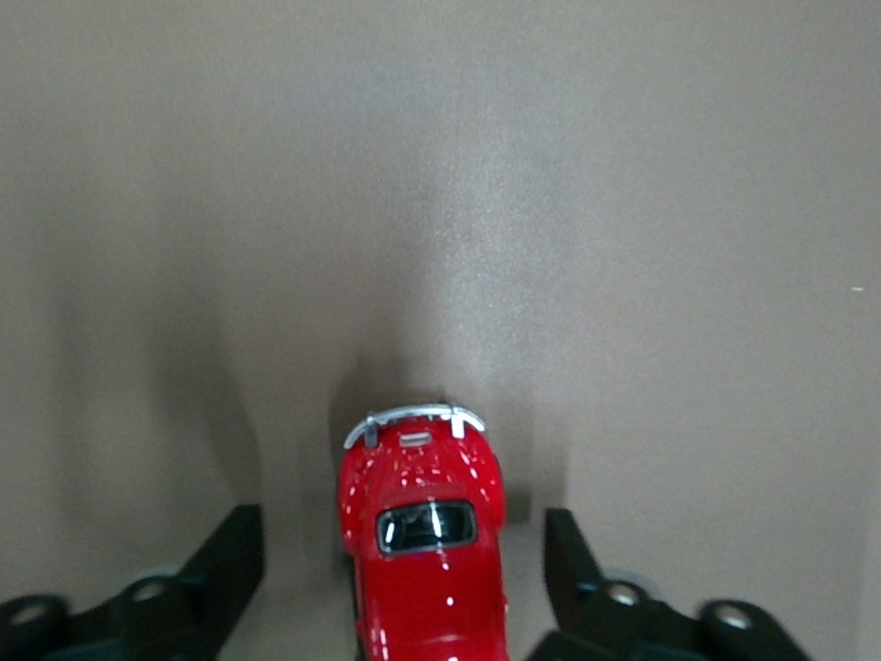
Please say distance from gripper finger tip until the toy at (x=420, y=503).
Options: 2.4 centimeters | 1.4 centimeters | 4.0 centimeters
4.0 centimeters

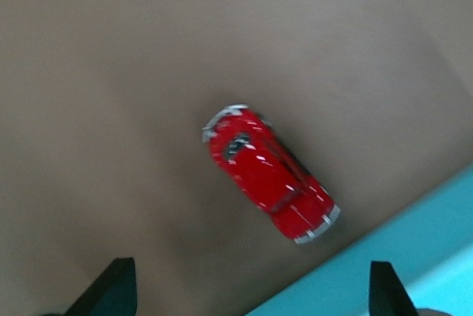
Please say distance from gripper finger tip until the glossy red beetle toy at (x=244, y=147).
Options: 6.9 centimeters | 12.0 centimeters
12.0 centimeters

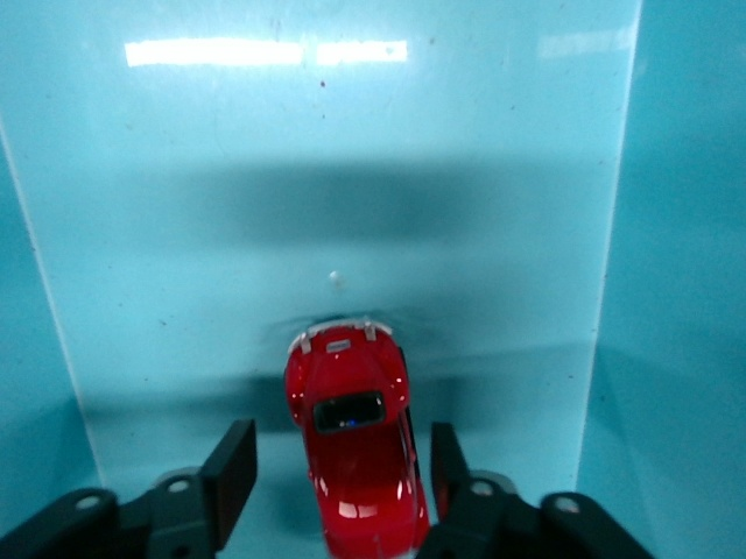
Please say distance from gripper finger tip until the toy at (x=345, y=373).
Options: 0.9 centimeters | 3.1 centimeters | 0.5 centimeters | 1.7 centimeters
3.1 centimeters

